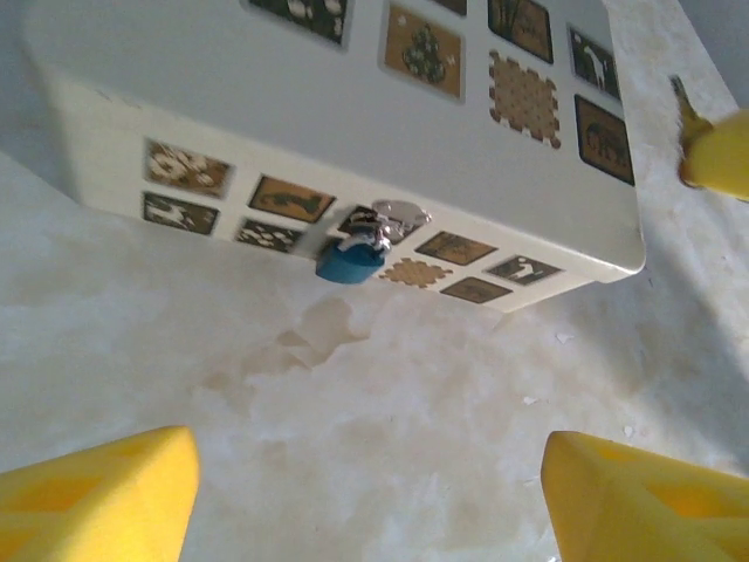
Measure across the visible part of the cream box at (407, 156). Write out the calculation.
Real size ≈ 24.2 cm
Edge pixels: (64, 156), (630, 156)
Size in the image = 630 - 64 = 566 px
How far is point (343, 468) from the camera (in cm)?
20.3
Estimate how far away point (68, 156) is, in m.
0.15
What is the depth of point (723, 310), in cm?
38.0
